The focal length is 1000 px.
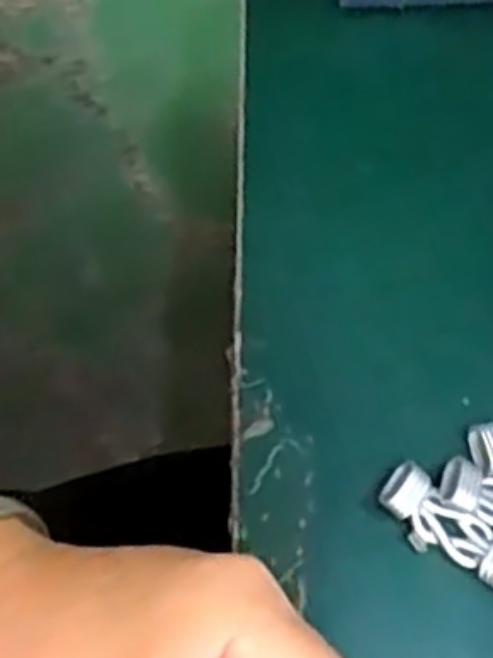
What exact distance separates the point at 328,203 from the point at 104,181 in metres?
0.878

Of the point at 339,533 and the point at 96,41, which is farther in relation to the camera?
the point at 96,41

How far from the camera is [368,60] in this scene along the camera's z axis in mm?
366

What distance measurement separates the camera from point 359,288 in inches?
13.33

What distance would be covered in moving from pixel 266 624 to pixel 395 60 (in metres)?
0.228

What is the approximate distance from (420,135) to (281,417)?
117mm

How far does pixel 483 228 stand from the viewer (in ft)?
1.116

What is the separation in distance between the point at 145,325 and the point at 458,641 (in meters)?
0.868

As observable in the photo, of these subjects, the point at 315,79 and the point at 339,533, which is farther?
the point at 315,79

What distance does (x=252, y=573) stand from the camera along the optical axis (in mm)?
221

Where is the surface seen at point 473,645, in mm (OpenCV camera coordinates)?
(66, 91, 291)

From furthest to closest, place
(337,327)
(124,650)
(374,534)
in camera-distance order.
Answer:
(337,327), (374,534), (124,650)

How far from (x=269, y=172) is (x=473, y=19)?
10.1cm

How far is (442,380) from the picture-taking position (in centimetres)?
32.0

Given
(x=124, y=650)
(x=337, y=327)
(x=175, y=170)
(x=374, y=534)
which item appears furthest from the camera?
(x=175, y=170)

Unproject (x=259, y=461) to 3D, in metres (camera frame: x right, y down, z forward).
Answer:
(0.004, 0.041, 0.314)

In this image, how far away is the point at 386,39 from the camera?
367 mm

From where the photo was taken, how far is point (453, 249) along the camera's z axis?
33.9 centimetres

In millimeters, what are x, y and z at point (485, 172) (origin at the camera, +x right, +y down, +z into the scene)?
(85, -56, 347)

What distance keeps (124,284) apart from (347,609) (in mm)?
881

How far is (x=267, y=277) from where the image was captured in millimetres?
340

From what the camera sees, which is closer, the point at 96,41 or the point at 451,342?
the point at 451,342

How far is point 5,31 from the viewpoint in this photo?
128.0cm
